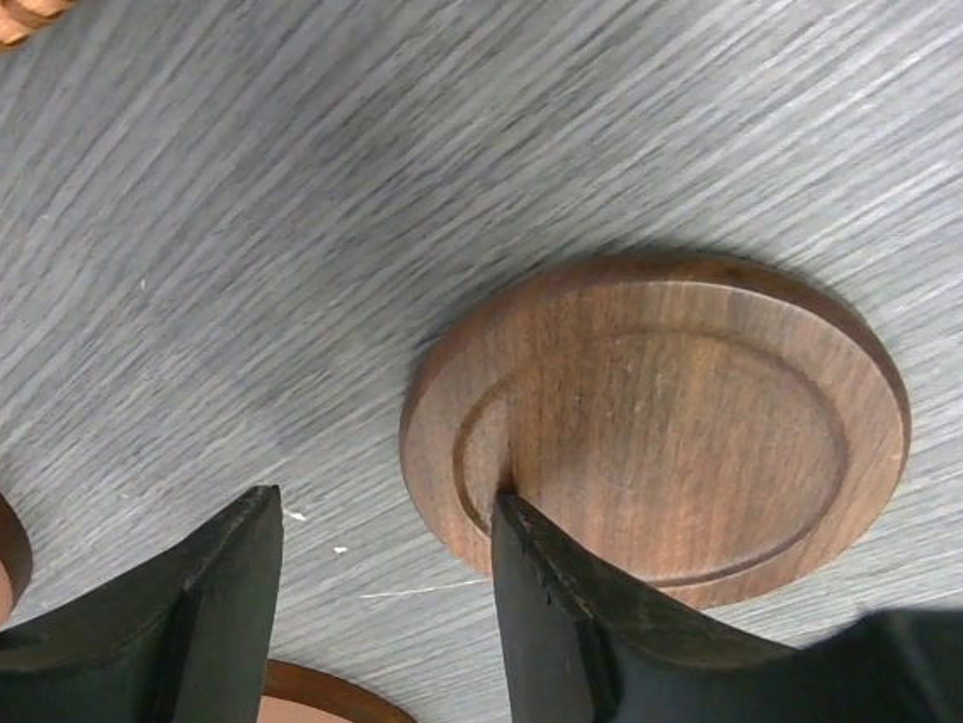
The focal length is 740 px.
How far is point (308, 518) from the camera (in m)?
0.17
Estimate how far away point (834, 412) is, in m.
0.12
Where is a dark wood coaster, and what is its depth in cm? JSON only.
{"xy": [681, 417], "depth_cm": 12.6}
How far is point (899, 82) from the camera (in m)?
0.09
